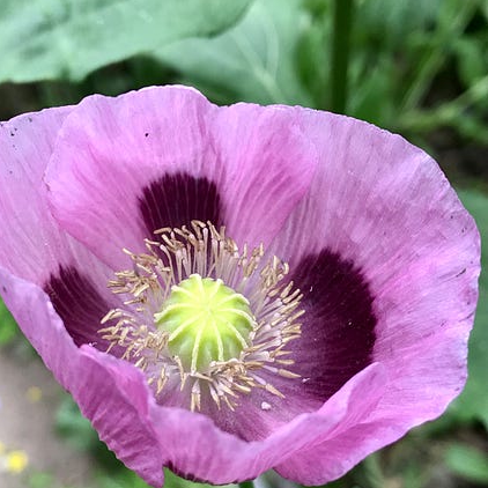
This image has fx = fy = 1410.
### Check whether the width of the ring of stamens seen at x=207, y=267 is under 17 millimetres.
nope

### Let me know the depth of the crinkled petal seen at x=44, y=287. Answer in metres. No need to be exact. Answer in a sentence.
Measured from the camera, the crinkled petal seen at x=44, y=287 is 0.24 metres away.

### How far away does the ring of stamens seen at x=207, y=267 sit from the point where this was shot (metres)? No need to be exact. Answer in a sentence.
The ring of stamens seen at x=207, y=267 is at a depth of 0.27 metres.

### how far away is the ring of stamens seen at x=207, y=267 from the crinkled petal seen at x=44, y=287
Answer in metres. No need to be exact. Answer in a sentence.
The direct distance between the crinkled petal seen at x=44, y=287 and the ring of stamens seen at x=207, y=267 works out to 0.04 metres.

